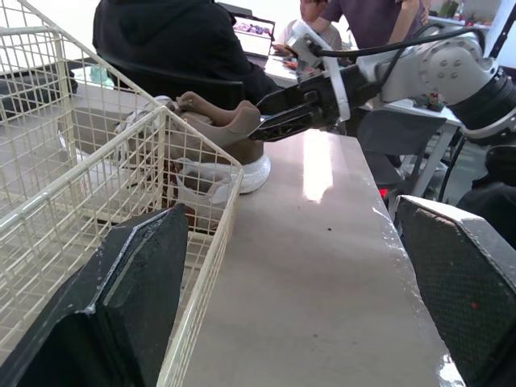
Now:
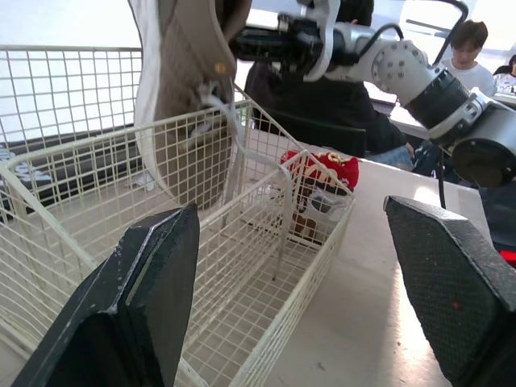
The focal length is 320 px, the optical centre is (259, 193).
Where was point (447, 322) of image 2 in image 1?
on the gripper
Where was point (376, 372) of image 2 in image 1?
out of view
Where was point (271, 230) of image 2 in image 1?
hidden
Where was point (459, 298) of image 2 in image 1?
on the gripper
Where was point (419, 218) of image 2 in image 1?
on the gripper
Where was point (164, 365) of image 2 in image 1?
on the gripper
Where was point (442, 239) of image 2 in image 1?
on the gripper
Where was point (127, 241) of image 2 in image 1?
on the gripper
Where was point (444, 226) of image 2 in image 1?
on the gripper
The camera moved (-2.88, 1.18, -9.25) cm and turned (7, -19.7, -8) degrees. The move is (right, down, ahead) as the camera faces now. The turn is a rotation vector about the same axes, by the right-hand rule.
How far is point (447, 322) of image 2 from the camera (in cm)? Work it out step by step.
In image 1: it moves with the camera, so can't triangulate
Depth by eye ≈ 6.9 cm
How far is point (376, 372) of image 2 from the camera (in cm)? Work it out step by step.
In image 1: out of view, so can't triangulate
Depth by eye ≈ 27.6 cm
